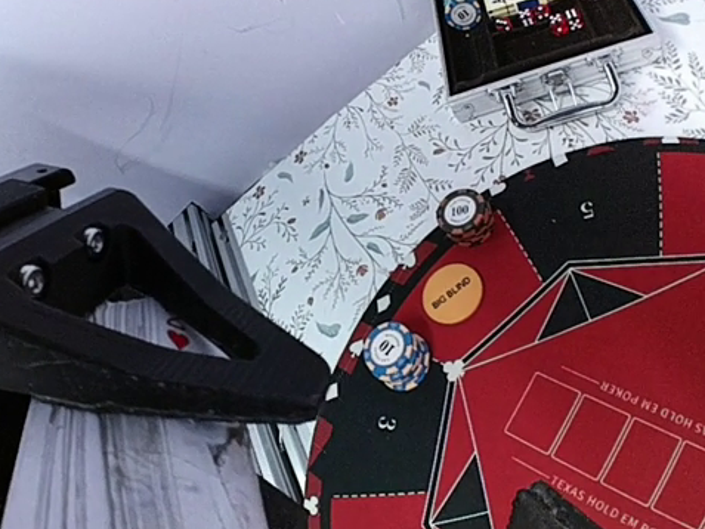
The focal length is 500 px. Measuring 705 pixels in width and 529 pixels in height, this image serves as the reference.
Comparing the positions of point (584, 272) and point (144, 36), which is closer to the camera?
point (584, 272)

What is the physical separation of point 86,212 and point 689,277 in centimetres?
34.0

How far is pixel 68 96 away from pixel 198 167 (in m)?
0.193

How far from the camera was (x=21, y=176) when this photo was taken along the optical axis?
0.112 m

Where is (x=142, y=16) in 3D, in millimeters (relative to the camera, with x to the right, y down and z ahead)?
(-224, -267, 464)

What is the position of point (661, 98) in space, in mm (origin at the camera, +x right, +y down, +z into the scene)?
(259, -137, 350)

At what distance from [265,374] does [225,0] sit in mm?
518

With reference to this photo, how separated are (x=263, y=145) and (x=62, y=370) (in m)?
0.586

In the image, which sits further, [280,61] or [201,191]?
[201,191]

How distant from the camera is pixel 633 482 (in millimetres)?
253

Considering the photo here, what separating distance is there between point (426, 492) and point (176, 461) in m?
0.284

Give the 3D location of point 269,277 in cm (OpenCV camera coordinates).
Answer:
(-8.3, 1.3, 50.4)

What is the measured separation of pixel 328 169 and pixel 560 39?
27.6cm

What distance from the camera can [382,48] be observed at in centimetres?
60.0

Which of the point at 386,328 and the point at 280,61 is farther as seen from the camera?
the point at 280,61

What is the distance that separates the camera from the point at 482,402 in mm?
331

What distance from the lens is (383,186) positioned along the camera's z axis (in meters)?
0.475

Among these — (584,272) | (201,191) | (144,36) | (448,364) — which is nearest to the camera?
(584,272)

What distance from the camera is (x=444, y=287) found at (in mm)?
387

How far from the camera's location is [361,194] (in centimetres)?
48.7

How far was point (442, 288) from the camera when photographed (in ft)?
1.269

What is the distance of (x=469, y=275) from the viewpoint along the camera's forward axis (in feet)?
1.241

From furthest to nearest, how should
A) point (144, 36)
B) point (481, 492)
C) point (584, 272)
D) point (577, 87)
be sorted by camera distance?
point (144, 36), point (577, 87), point (584, 272), point (481, 492)
